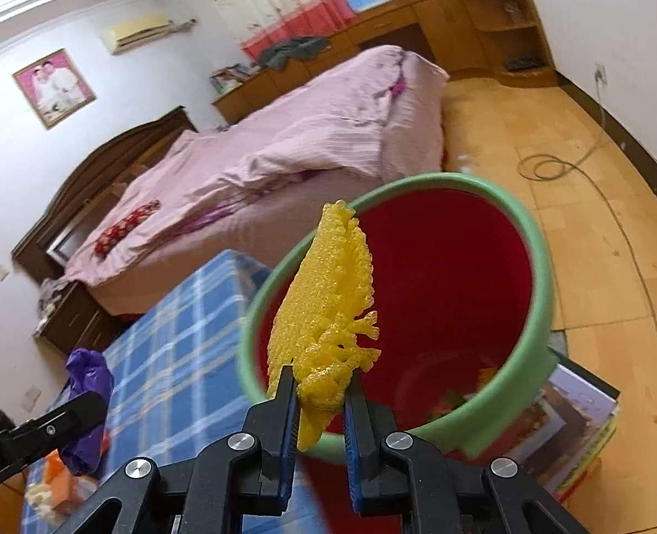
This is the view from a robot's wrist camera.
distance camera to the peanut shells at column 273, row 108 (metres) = Not in view
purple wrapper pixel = column 87, row 369
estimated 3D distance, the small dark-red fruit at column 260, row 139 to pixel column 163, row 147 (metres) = No small dark-red fruit in this image
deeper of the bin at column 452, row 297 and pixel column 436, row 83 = pixel column 436, row 83
